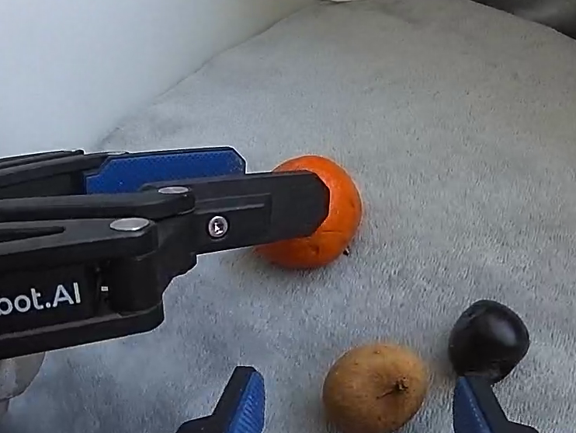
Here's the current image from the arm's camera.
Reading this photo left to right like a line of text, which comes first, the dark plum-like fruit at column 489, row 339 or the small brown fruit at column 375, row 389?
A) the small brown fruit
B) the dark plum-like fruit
A)
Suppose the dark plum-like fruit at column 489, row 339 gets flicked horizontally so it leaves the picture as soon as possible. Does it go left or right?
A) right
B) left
A)
